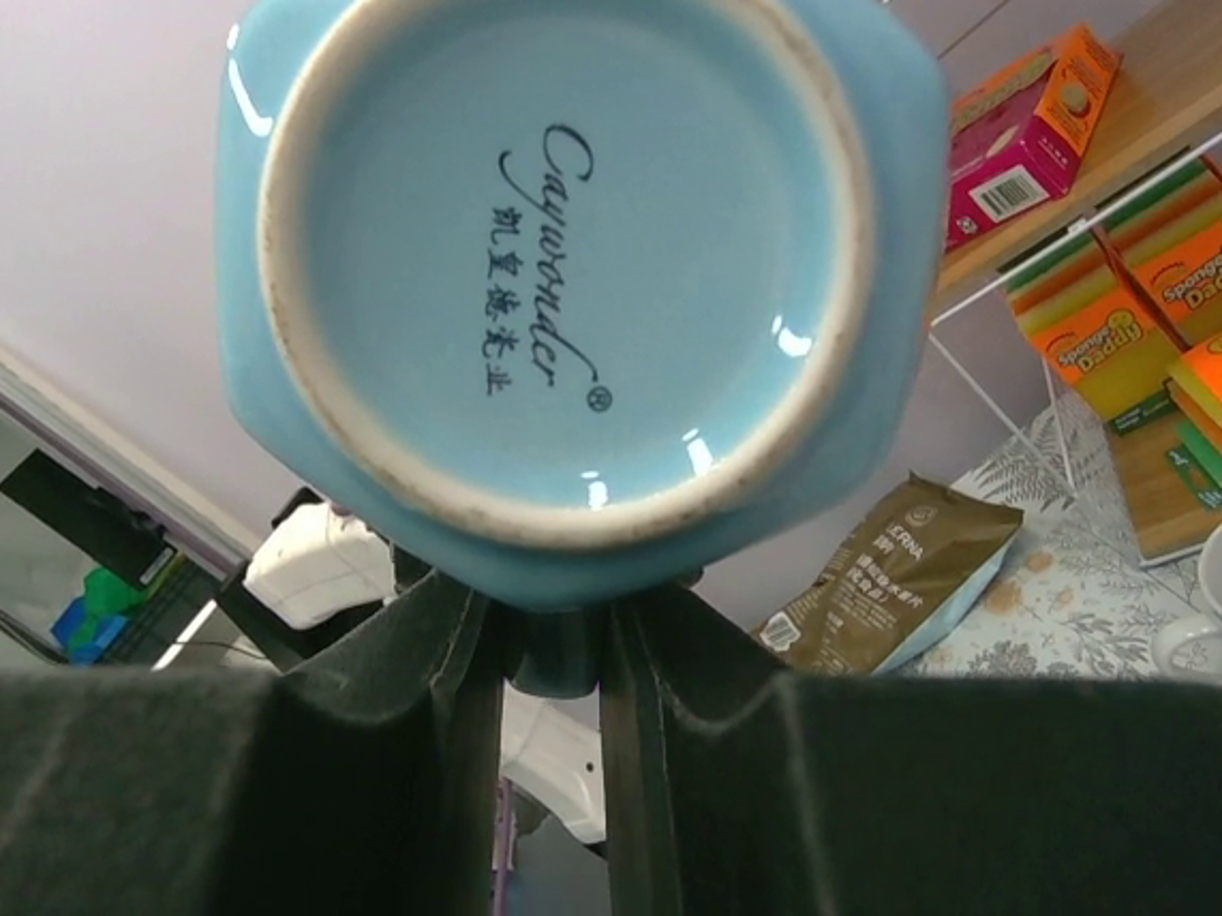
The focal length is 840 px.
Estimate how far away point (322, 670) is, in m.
0.076
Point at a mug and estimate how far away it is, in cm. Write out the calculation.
Location: (585, 161)
Endpoints: (217, 250), (938, 250)
Apparent span = 938 - 217 = 721 px
Actual span ≈ 6.0 cm
Depth = focal length * actual span / apparent span = 840 * 6.0 / 721 = 7.0 cm
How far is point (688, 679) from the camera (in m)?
0.074
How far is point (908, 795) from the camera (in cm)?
3.1
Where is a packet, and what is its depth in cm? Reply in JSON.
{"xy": [912, 568], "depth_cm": 67.6}
